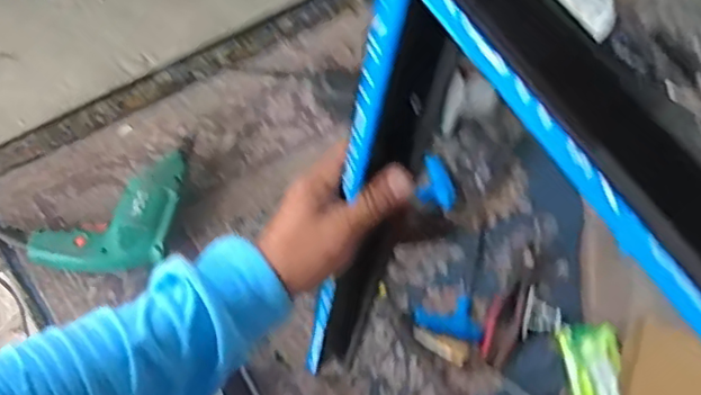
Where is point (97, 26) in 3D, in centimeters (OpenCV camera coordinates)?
(-78.2, -53.0, 204.1)

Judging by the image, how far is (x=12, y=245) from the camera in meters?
0.808

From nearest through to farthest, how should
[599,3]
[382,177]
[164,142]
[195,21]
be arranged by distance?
[382,177]
[164,142]
[599,3]
[195,21]

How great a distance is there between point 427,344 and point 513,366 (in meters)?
0.102

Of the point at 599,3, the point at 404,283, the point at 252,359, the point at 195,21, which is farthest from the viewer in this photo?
the point at 195,21

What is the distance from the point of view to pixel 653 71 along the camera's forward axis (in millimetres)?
1162

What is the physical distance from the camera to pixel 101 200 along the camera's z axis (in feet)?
2.903

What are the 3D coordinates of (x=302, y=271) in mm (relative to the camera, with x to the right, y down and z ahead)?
(-34, 52, 465)

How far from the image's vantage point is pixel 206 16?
210.3 centimetres

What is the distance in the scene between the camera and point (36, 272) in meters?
0.807

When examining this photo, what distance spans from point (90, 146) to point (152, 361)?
0.590 meters

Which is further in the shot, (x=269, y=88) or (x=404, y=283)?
(x=269, y=88)

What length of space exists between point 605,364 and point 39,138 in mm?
819

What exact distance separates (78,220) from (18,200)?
0.310ft

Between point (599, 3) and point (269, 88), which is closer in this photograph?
point (269, 88)

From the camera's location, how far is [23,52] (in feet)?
6.504

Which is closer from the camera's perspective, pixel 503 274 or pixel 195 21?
pixel 503 274

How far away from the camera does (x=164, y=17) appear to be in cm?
208.3

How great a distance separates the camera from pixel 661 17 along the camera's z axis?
1.258 m

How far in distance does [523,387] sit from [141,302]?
52.0 cm

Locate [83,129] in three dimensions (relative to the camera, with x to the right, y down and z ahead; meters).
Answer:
(-0.393, -0.102, 0.958)

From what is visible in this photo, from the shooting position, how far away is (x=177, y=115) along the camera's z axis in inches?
39.61

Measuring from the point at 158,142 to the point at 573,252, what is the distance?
1.954 ft
